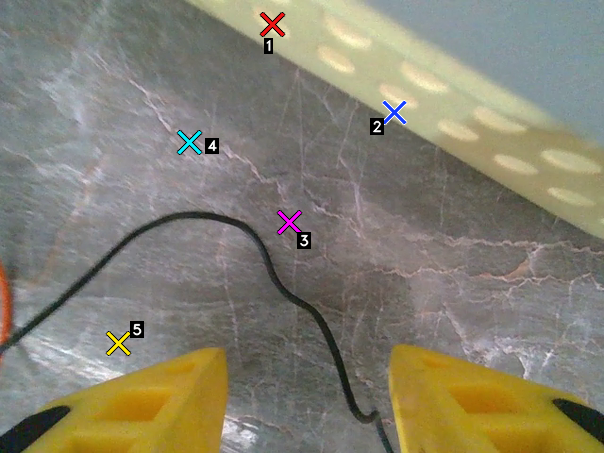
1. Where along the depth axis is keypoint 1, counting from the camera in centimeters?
7.2
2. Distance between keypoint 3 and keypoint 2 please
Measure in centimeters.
3.8
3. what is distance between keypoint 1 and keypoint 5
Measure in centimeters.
8.9
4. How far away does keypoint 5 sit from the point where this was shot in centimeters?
10.0
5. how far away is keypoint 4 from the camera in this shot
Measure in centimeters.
9.7
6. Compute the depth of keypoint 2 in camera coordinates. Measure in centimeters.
8.7
